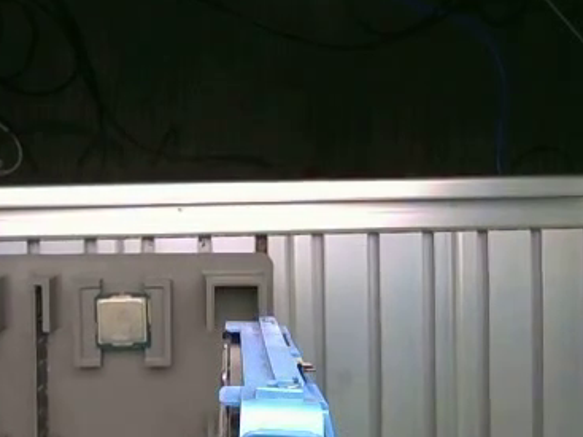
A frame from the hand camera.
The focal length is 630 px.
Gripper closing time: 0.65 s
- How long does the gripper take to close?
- The gripper takes 0.65 s to close.
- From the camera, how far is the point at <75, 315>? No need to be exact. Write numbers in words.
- Four hundred nine millimetres.
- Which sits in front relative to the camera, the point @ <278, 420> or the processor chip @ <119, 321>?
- The point @ <278, 420>.
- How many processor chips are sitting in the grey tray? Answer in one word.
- One
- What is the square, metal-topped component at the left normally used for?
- It is normally used to carry out a computer's calculations and instructions.
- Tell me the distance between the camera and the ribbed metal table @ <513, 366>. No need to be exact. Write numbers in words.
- Four hundred seventy-three millimetres.
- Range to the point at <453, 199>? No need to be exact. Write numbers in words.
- Four hundred sixty-five millimetres.
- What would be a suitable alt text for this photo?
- A blue gripper reaches over a grey tray holding a processor chip on a ribbed metal surface.
